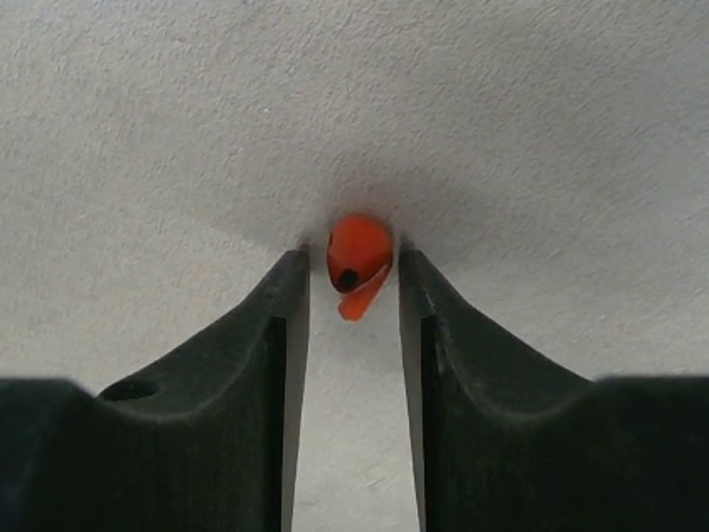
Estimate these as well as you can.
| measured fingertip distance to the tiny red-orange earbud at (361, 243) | 0.011 m |
